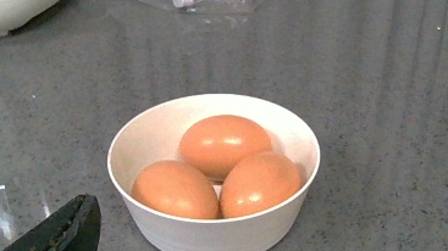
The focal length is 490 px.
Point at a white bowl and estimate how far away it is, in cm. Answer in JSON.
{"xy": [147, 140], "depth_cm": 30.1}
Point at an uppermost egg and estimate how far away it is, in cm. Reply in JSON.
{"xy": [220, 140], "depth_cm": 29.6}
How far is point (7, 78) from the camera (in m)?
0.445
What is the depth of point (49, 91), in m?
0.427
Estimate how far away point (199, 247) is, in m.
0.244
